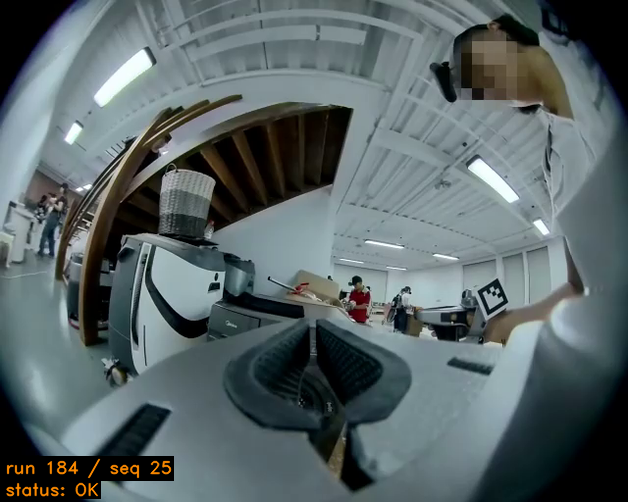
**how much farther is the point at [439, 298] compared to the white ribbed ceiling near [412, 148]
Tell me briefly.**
By about 3.84 m.

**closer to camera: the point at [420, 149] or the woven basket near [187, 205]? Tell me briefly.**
Closer: the woven basket near [187, 205]

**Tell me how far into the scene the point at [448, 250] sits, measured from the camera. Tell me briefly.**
About 4.39 m.

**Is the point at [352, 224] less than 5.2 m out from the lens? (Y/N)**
Y

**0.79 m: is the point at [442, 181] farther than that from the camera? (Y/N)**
Y

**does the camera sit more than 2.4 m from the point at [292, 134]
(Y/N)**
N

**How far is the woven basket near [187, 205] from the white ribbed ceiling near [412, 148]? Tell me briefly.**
I'd say 2.05 m.

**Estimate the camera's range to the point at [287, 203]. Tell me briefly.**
Its depth is about 2.12 m.

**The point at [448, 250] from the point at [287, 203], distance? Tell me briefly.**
They're about 5.97 m apart.

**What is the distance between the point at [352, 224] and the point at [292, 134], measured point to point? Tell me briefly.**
Straight line: 3.03 m.

